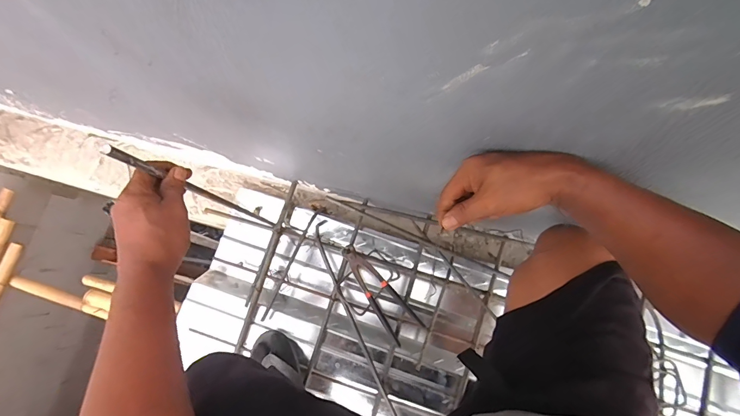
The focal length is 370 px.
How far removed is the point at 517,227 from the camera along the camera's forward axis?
0.75 m

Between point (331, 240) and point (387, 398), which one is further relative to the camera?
point (331, 240)

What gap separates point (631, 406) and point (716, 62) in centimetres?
39.0

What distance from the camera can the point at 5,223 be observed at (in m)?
2.04

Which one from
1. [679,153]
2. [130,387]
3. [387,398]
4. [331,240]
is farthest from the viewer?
[331,240]

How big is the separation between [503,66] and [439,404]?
0.70 m

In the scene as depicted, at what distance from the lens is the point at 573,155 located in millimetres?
345

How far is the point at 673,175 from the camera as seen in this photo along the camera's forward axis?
33.6 centimetres

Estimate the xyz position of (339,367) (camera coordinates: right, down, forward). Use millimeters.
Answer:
(-63, 325, 762)

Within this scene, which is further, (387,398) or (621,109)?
(387,398)

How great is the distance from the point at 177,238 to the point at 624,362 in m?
0.51

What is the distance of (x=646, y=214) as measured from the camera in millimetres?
321

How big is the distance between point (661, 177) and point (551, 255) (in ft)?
0.61

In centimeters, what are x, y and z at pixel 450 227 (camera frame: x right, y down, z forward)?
(8.6, 2.0, 39.6)

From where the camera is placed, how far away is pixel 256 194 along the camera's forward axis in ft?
2.92

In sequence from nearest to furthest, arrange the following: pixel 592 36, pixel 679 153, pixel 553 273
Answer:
pixel 592 36
pixel 679 153
pixel 553 273

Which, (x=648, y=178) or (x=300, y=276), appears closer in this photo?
(x=648, y=178)

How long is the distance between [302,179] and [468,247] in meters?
0.41

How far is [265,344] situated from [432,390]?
0.35 m

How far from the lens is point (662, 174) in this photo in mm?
340

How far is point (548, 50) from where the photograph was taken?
0.23m

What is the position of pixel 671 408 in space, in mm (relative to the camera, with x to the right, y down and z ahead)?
(546, 363, 677)

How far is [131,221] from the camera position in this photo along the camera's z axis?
33.5 cm
